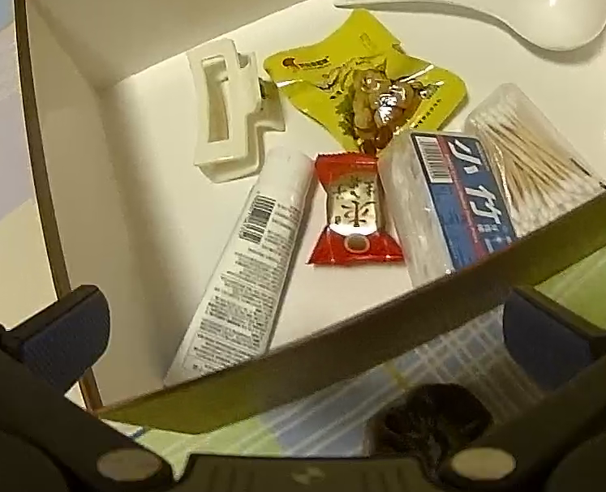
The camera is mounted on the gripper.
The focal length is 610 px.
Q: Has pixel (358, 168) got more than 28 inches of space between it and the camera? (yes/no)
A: No.
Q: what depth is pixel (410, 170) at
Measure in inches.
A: ~11.3 inches.
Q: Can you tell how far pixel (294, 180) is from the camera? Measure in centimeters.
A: ~32.2 centimeters.
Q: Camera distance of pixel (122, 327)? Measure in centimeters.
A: ~26.8 centimeters.
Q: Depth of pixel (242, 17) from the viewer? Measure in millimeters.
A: ~385 millimeters.
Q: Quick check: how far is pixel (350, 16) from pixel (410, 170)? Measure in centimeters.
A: ~14.5 centimeters.
